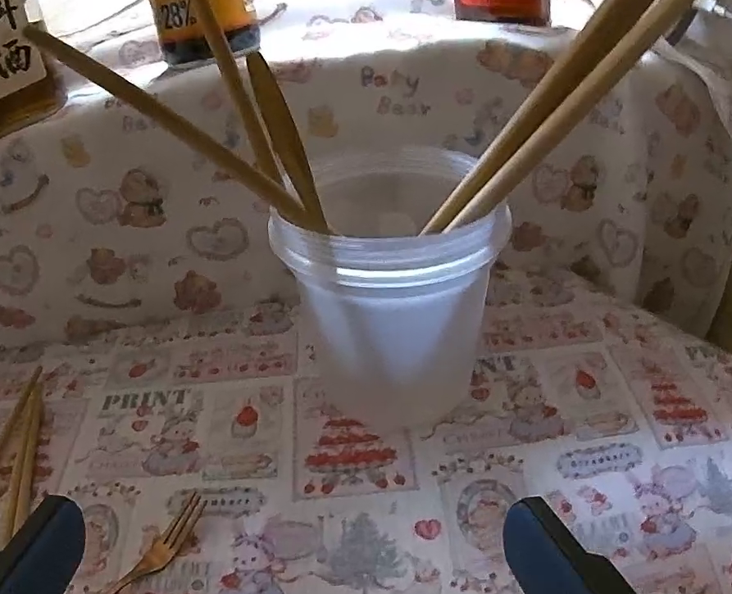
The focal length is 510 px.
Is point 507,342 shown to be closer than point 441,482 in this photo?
No

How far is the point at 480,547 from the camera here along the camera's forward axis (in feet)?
0.58

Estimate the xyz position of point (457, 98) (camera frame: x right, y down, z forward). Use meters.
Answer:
(0.051, -0.106, 0.253)

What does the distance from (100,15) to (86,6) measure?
0.01 meters

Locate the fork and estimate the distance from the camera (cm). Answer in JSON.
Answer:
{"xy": [130, 579], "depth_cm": 16.5}

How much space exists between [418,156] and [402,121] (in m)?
0.03

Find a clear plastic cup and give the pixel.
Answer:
[394, 326]

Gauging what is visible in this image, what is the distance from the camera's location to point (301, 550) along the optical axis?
7.11 inches

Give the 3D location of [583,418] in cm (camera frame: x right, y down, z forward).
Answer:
(10.8, 5.6, 22.6)

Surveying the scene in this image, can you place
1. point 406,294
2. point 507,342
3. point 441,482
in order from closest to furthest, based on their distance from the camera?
point 406,294 → point 441,482 → point 507,342

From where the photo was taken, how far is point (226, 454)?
222 millimetres

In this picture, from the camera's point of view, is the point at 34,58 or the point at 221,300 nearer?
the point at 34,58

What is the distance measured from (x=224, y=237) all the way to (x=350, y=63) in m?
0.12

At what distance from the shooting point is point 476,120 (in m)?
0.26

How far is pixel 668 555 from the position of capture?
0.16m

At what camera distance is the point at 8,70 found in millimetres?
210

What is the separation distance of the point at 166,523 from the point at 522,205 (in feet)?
0.86

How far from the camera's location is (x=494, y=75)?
0.25 m

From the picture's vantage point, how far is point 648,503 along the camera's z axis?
184 mm
